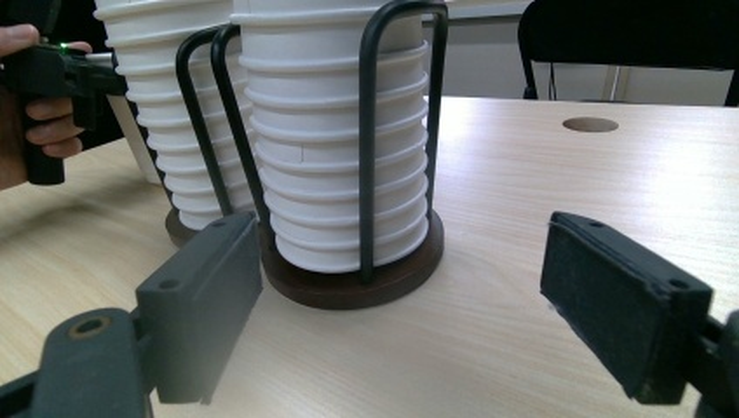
estimated depth of the point at [332, 21]: 13.6 centimeters.
spatial distance the point at [461, 255] to the point at [70, 192]: 37.3 centimeters.
depth at the point at [589, 241]: 8.3 centimeters.
viewer distance to the point at [70, 192]: 36.3 centimeters.
nearer of the point at [461, 255] and the point at [696, 157]: The point at [461, 255].
